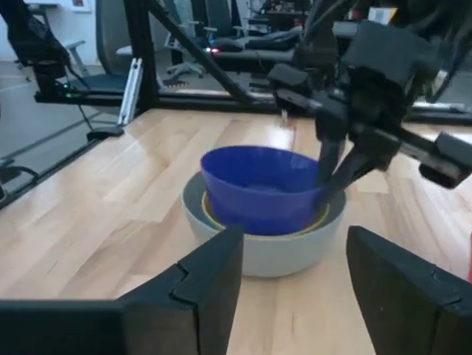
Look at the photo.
**Which way in the image, up or down, should the robot move the grey bowl at 277,255 to put it at the blue bowl at 259,178?**
up

**fingertips past the blue bowl at 259,178 after moving the gripper 40 cm forward?**
yes

**Would the gripper be moving toward the blue bowl at 259,178 if it traveled left?**
yes

